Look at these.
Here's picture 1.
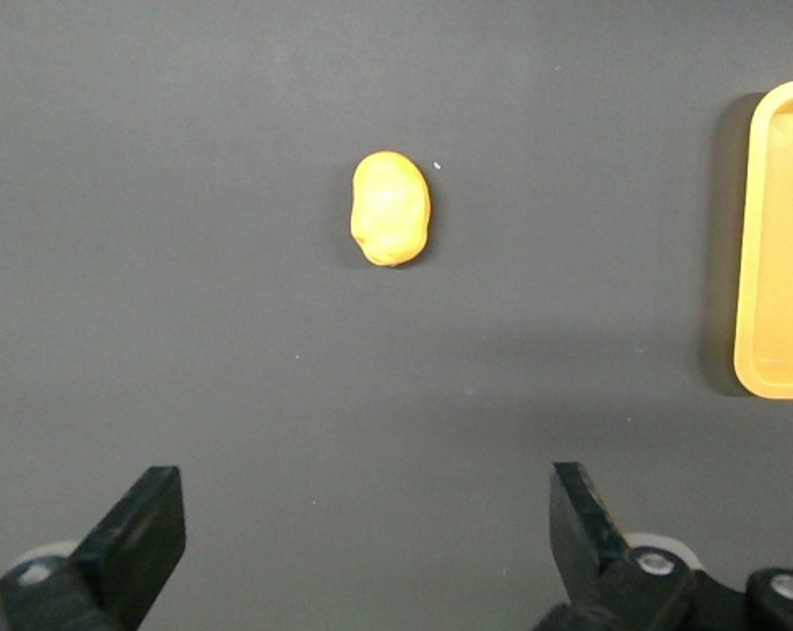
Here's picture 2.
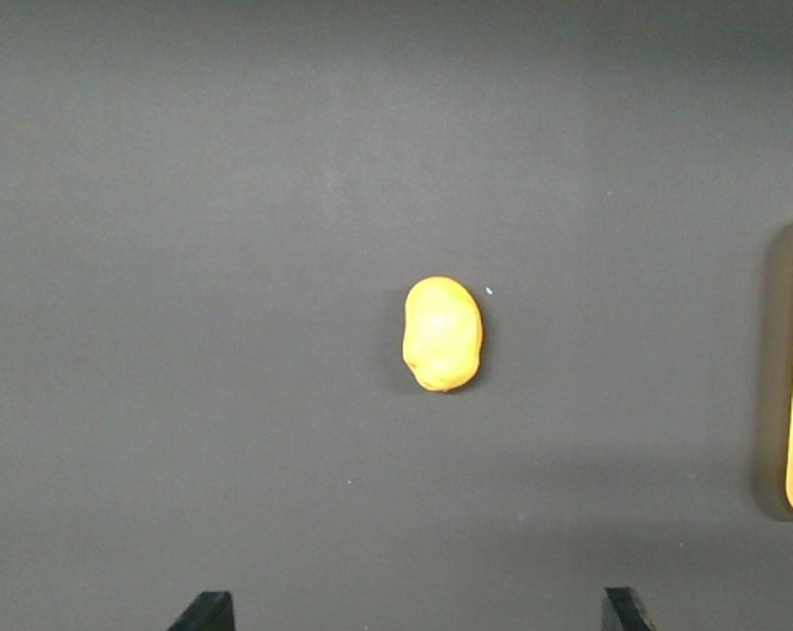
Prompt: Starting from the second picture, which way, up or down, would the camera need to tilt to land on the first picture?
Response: down

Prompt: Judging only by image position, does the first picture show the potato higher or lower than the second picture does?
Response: higher

